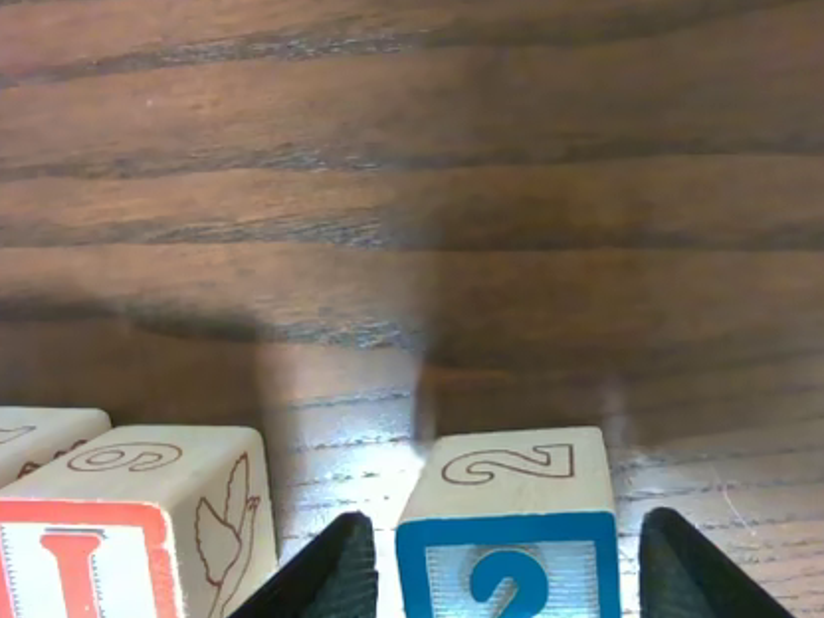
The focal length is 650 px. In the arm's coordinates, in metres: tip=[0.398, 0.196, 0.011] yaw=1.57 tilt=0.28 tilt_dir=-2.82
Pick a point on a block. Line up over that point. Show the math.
Block: at (508, 551)
Where the gripper would land: (497, 560)
Error right in the image ≈ 0.002 m
Error up in the image ≈ 0.006 m
Image right, in the arm's axes = (cos(yaw), sin(yaw)) = (cos(1.57), sin(1.57)) = (0.001, 1.000)
Image up, in the arm's axes = (-sin(yaw), cos(yaw)) = (-1.000, 0.001)
Move = error right * image right + error up * image up = 0.002 * (0.001, 1.000) + 0.006 * (-1.000, 0.001) = (-0.006, 0.002) m
Target = tip + move = (0.398, 0.196) + (-0.006, 0.002) = (0.392, 0.198) m
Distance to move = sqrt((-0.006)^2 + 0.002^2) = 0.006 m
Lined up already (within 0.02 m)? 0.006 < 0.02, so yes
